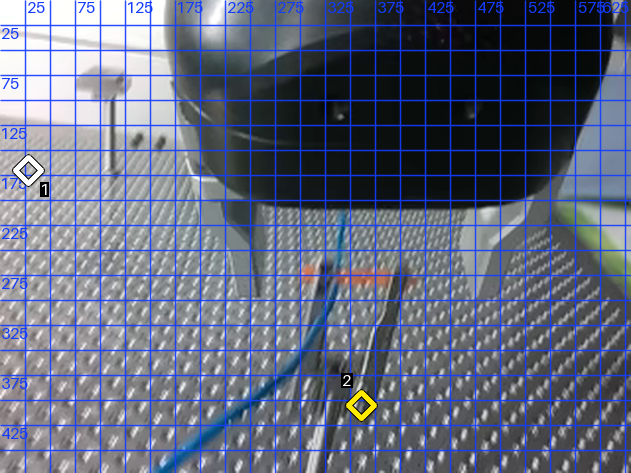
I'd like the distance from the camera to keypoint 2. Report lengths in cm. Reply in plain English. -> Roughly 21.7 centimetres.
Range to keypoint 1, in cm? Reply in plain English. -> 65.2 centimetres.
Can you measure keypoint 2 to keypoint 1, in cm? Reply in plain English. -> It's about 55.9 centimetres.
